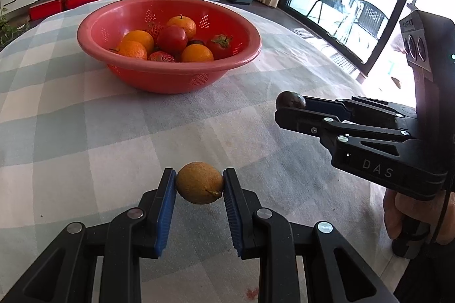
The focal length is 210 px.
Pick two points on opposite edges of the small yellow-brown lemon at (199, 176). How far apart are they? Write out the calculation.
Real span ≈ 2.5 cm
Opposite edges: (199, 161), (199, 204)
Apparent span = 204 - 161 = 43 px
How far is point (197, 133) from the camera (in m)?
0.177
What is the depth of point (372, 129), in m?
0.099
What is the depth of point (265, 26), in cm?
38.4
